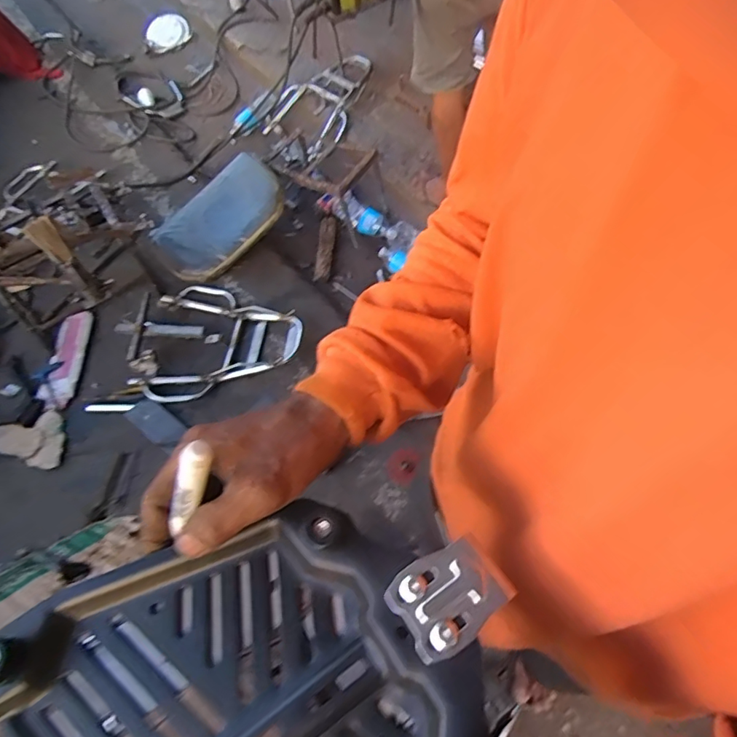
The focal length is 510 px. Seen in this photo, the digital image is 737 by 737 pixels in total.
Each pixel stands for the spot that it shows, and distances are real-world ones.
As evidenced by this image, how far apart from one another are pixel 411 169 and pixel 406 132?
0.602ft

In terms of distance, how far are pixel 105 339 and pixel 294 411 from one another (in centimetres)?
156.6

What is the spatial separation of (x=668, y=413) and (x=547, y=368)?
6.2 cm

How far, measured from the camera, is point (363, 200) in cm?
196.1

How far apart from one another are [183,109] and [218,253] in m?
1.16

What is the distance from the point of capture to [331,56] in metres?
2.24

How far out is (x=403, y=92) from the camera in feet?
6.66

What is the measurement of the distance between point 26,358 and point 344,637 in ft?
5.53

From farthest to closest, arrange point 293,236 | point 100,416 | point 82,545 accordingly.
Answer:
point 293,236
point 100,416
point 82,545

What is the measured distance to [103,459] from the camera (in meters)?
1.41

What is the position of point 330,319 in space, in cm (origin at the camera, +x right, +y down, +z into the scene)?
(-12.5, -16.0, 166.2)

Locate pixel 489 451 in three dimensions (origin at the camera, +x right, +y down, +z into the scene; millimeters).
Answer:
(79, 54, 334)

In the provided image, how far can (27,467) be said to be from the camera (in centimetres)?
139.1

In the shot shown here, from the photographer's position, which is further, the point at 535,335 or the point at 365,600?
the point at 365,600

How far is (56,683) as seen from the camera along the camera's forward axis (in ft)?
0.92

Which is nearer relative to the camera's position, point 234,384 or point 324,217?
point 234,384

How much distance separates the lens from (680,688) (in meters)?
0.28

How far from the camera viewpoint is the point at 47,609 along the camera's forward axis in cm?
29.1

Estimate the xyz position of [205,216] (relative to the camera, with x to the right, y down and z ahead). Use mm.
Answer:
(-574, -536, 1798)

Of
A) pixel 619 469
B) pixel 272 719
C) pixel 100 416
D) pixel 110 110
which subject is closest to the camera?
pixel 619 469

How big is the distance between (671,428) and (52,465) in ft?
5.14

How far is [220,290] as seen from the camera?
5.605 feet

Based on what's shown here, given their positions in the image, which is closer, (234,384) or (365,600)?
(365,600)
